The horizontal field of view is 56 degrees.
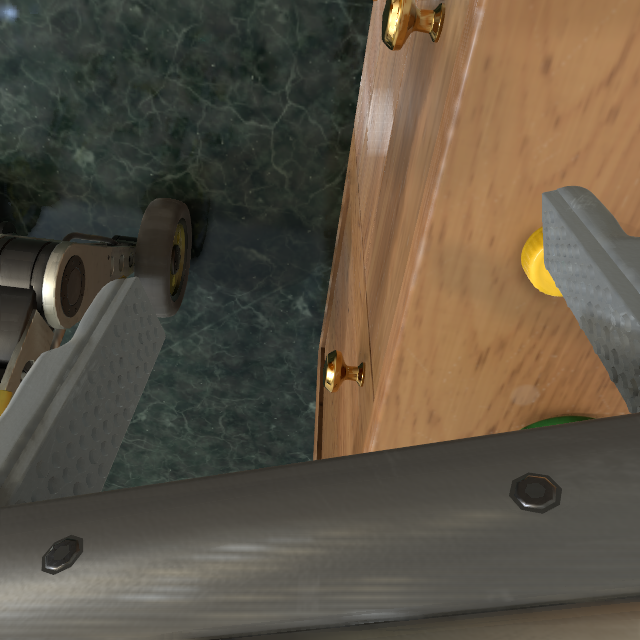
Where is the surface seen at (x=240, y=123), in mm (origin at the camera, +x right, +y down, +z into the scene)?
(-137, -338, 1023)

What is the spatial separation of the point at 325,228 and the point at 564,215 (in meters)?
1.015

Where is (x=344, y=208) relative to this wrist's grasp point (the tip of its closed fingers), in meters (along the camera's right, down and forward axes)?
(0.035, -0.169, 0.817)

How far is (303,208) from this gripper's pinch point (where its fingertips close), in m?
0.976

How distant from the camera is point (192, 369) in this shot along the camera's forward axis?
133.3cm

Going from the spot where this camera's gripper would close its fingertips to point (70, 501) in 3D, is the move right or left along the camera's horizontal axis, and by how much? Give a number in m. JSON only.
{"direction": "left", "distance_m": 0.035}

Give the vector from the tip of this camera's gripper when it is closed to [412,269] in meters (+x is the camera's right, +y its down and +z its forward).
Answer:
(0.037, -0.010, 0.116)

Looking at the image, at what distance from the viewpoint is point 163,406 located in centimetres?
139.8

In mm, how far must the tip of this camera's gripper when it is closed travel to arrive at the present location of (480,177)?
115

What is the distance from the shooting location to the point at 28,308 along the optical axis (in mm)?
621

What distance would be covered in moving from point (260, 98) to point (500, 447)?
3.342 ft

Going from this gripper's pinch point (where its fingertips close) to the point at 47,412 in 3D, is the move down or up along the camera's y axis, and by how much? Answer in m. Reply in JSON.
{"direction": "down", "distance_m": 0.030}

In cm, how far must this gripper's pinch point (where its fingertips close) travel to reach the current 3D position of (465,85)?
11.2

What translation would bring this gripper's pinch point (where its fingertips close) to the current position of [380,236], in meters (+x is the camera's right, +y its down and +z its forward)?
(0.044, -0.054, 0.325)

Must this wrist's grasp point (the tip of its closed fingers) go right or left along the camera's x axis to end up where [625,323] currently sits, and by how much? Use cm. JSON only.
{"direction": "right", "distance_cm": 4.5}

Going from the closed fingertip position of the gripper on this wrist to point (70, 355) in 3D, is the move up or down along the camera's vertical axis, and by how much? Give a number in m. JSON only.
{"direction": "down", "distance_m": 0.020}

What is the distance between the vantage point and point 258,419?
141.4 centimetres

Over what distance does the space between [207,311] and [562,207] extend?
3.774 feet

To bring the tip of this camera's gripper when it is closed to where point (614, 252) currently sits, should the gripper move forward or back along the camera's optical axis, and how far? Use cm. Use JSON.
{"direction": "back", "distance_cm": 4.3}

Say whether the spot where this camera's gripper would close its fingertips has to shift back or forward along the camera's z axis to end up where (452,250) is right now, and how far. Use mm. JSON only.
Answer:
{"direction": "forward", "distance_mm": 106}
